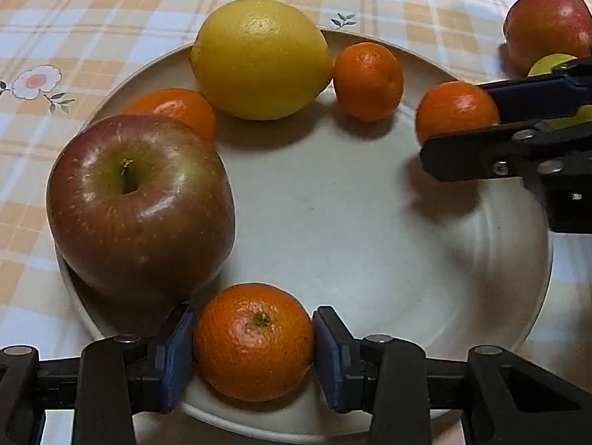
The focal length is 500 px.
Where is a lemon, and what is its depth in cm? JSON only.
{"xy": [261, 58], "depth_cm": 20.0}
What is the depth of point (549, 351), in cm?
17.0
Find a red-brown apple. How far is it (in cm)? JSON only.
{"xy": [139, 207], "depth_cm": 13.9}
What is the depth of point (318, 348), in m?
0.136
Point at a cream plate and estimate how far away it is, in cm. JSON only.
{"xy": [355, 207], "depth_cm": 20.7}
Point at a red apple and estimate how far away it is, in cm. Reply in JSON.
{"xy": [552, 23], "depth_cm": 22.9}
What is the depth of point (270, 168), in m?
0.219
